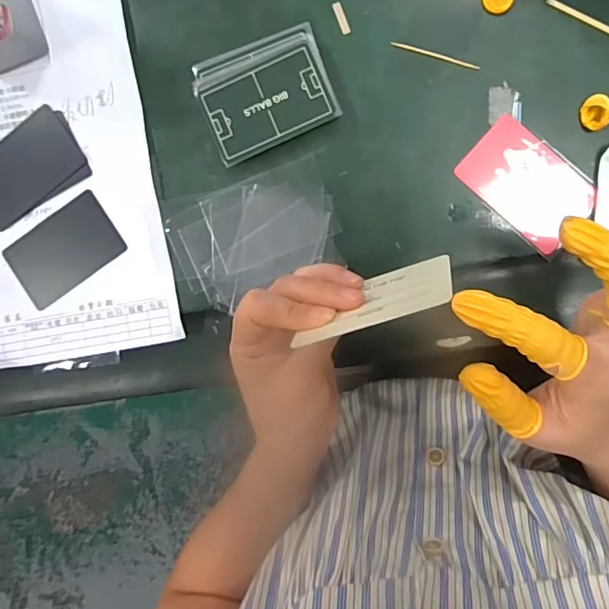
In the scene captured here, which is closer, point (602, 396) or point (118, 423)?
point (602, 396)

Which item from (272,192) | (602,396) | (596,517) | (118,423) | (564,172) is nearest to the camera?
(602,396)

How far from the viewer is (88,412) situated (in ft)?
4.409

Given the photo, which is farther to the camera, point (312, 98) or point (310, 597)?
point (312, 98)

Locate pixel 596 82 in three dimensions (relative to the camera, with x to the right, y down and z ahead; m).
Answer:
(0.192, -0.146, 0.261)

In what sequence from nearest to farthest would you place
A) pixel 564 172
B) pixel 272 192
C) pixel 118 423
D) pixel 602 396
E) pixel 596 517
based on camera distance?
pixel 602 396 → pixel 596 517 → pixel 564 172 → pixel 272 192 → pixel 118 423

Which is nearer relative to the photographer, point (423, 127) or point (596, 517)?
point (596, 517)

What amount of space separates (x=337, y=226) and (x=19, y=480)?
1417 mm

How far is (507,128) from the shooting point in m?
0.281

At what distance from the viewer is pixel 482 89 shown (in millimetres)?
281

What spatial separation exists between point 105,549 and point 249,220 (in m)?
1.318

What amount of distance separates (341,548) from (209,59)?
32.5cm

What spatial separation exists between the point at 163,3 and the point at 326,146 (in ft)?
0.513

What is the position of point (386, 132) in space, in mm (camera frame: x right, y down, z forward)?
(57, -120, 300)

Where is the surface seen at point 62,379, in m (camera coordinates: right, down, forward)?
(-0.180, 0.051, 0.408)

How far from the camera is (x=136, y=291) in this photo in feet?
1.203

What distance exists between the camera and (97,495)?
4.504 ft

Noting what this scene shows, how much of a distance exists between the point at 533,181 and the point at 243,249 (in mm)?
207

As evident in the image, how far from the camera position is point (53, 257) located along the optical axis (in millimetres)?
379

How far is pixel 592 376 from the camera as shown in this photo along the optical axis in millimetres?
206

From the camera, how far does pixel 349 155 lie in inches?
12.18

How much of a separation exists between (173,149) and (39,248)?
0.420 feet

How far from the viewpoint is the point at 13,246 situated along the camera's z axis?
0.386 m
